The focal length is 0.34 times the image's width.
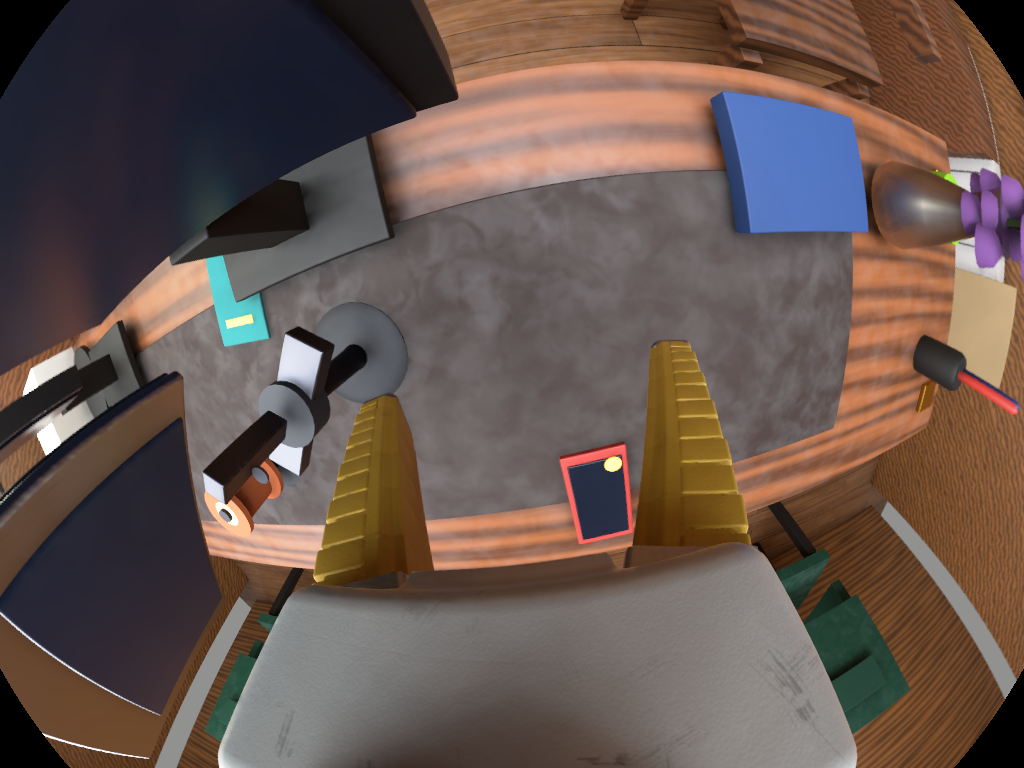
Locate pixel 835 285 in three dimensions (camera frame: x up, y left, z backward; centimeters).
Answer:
(12.0, -39.5, -29.0)

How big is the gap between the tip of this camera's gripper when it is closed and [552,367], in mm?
180

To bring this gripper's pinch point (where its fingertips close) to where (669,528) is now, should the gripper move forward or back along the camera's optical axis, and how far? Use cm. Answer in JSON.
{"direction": "back", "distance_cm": 10.8}

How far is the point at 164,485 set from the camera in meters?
0.081

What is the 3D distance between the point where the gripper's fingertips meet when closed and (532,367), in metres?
0.178

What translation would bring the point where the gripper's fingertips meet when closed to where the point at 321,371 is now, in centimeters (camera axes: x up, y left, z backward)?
(1.3, 13.5, -4.6)

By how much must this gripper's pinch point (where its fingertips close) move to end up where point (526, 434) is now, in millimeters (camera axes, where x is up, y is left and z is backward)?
(-50, -9, -207)

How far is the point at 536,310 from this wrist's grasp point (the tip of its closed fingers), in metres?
0.171

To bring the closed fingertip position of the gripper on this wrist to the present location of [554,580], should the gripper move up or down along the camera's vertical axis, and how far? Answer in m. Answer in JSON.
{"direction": "down", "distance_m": 0.026}

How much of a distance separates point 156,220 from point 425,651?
0.200 m

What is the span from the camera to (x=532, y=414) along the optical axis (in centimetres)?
36.5

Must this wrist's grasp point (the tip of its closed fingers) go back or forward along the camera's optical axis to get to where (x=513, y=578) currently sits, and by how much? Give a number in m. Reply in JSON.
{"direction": "back", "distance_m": 0.116}

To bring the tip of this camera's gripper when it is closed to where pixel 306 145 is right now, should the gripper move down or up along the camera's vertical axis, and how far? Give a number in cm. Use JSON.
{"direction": "up", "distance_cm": 10.8}

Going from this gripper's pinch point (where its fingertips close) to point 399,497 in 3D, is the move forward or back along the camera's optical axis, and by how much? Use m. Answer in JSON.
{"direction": "back", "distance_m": 0.076}

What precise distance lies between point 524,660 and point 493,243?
0.309 meters

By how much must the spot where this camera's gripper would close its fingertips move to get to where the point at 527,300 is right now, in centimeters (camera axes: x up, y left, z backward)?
(8.1, -0.8, -15.0)

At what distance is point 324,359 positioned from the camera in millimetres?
211

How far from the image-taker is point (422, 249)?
30.1cm

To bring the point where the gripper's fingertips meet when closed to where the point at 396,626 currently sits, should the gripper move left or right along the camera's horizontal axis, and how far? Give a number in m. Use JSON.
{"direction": "left", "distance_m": 0.023}

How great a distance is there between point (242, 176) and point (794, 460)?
654mm
